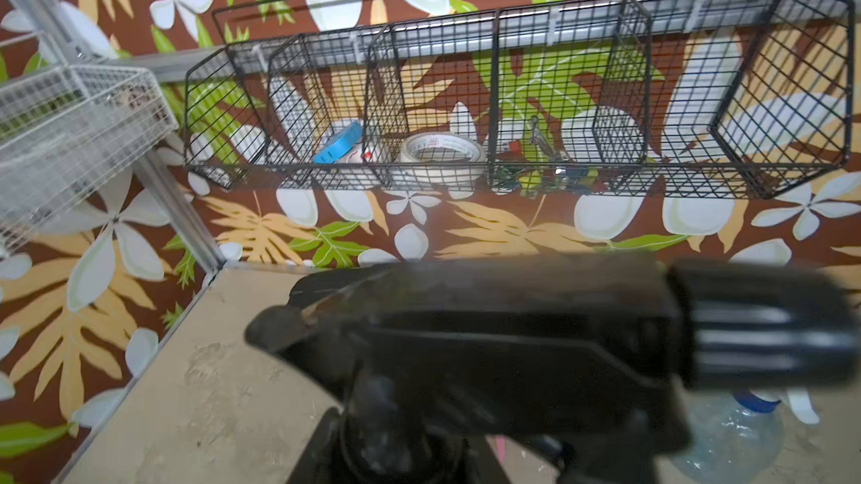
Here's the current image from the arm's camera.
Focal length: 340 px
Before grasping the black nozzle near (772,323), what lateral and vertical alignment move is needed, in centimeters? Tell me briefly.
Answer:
Translate 5.3cm to the right and 5.6cm up.
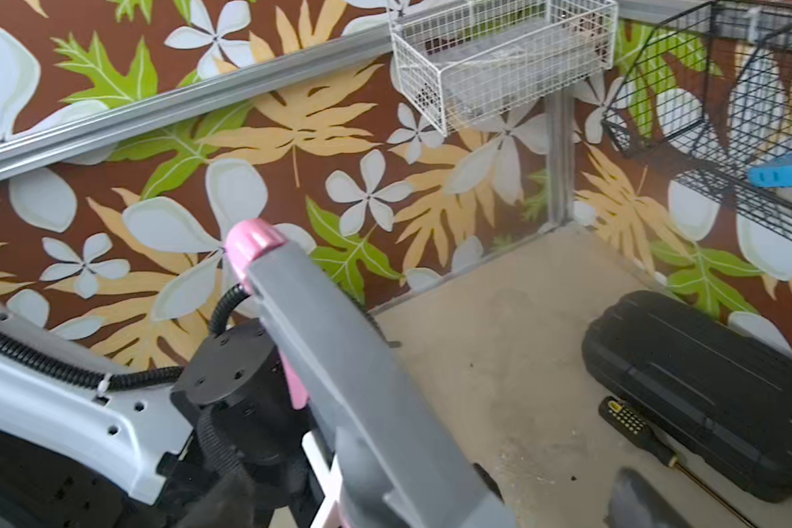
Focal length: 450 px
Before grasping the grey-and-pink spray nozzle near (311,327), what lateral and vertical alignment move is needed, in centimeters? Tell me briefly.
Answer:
Translate 2.4cm to the left and 3.1cm up.
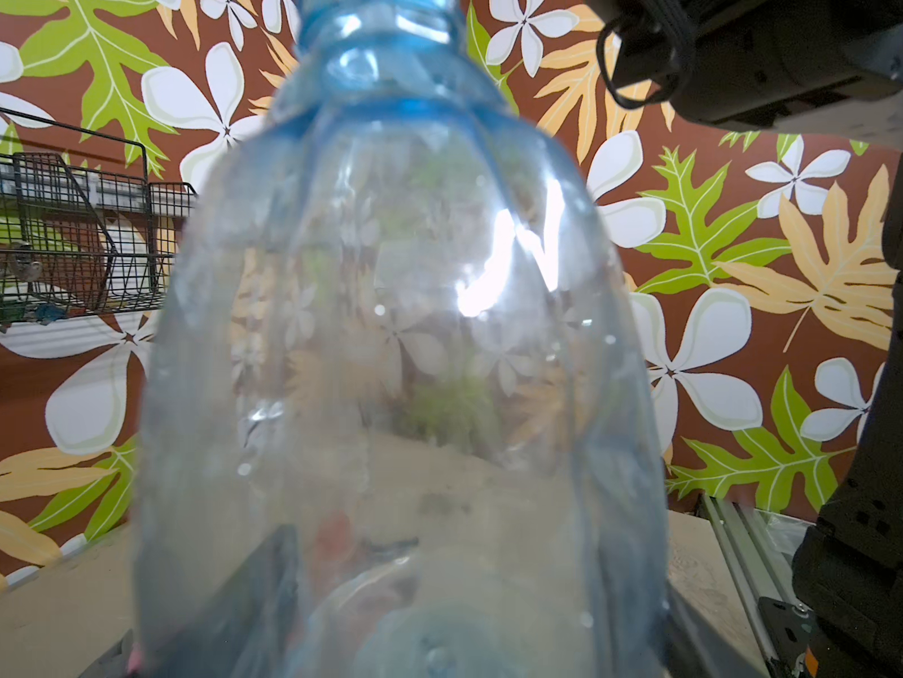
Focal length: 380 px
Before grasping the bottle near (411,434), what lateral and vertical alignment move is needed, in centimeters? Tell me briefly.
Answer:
Translate 0.8cm to the left and 2.5cm up.
